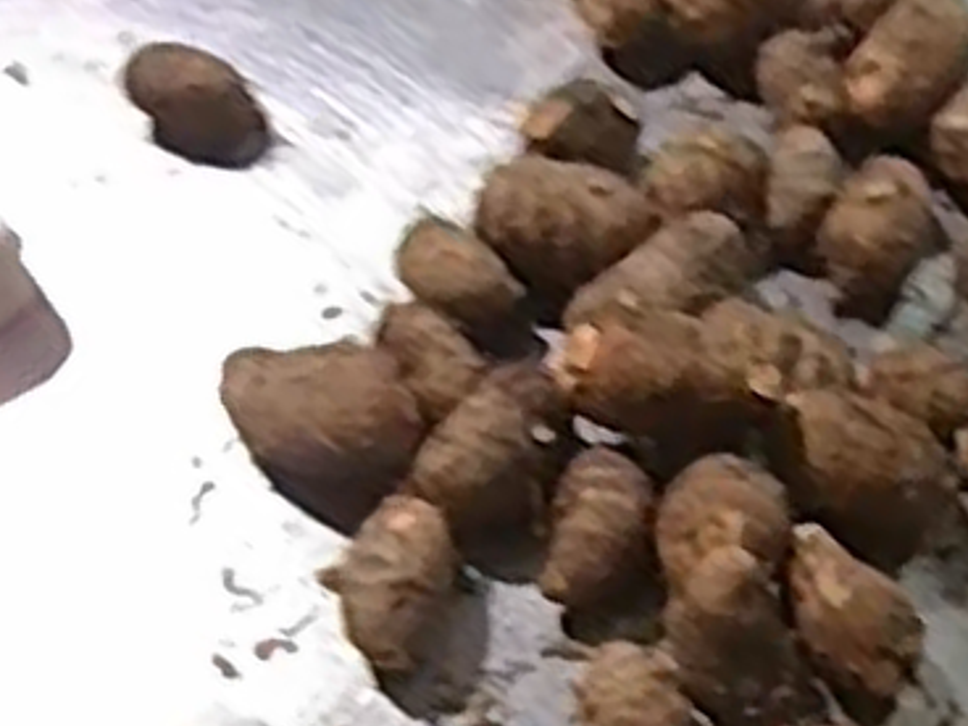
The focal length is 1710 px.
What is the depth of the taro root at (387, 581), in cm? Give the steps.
Opposite edges: (397, 493), (397, 693)
Real size ≈ 7.3 cm
Size in pixels = 693 − 493 = 200 px
Depth = focal length × real size ÷ size in pixels = 1710 × 7.3 ÷ 200 = 62.4 cm
